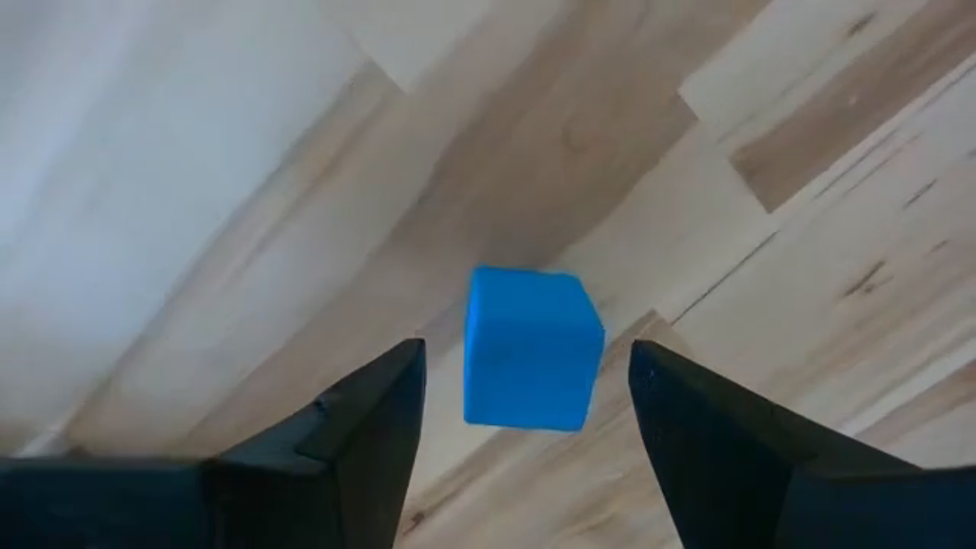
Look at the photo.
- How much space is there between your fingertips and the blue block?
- 0.008 m
